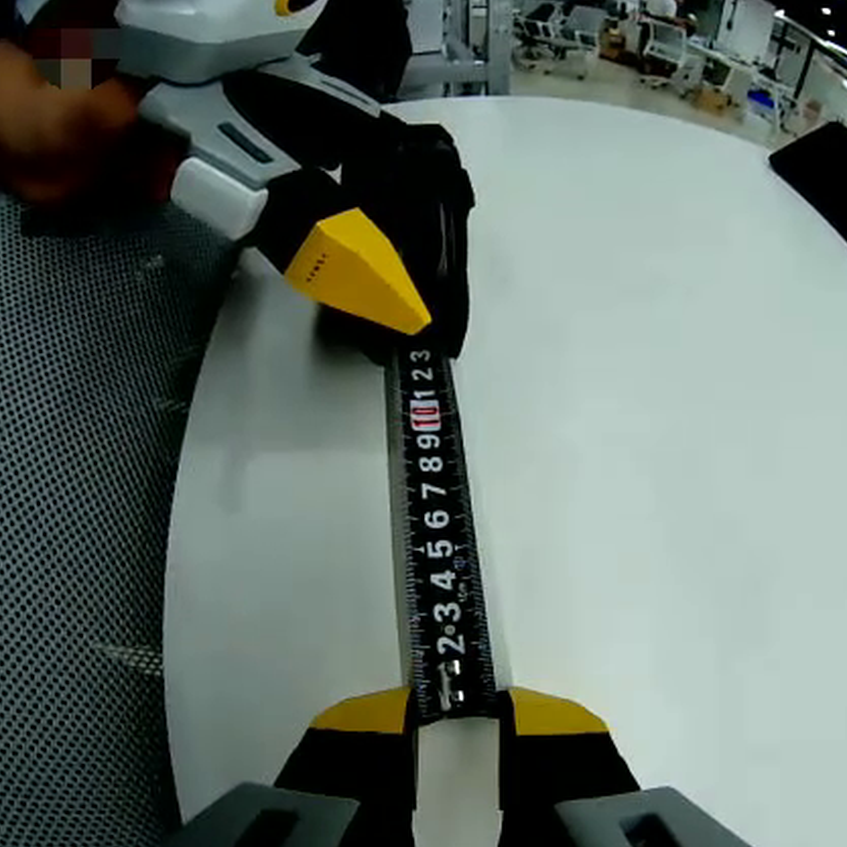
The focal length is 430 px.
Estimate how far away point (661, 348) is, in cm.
17.9
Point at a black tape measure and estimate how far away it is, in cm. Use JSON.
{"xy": [451, 675], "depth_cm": 10.8}
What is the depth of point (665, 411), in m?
0.164
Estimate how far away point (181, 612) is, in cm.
12.9
